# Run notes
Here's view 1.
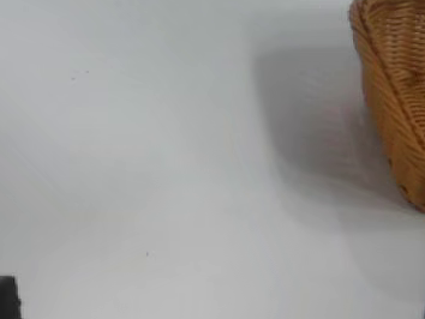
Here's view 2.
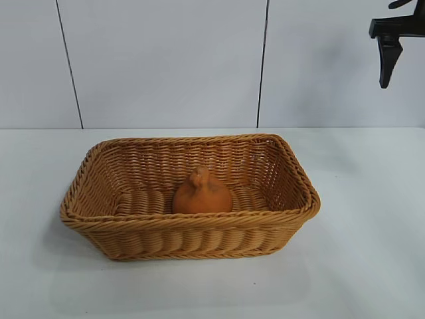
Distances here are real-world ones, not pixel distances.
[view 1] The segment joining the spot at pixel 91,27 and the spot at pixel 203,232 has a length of 0.25 m.
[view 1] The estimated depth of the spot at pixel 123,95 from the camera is 0.53 m.
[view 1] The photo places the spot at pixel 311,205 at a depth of 0.46 m.
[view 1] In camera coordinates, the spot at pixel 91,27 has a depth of 0.58 m.
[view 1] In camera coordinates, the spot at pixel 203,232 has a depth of 0.44 m.
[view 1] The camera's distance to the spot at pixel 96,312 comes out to 0.39 m.
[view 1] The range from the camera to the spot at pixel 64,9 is 0.60 m.
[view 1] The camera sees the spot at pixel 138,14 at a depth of 0.60 m.
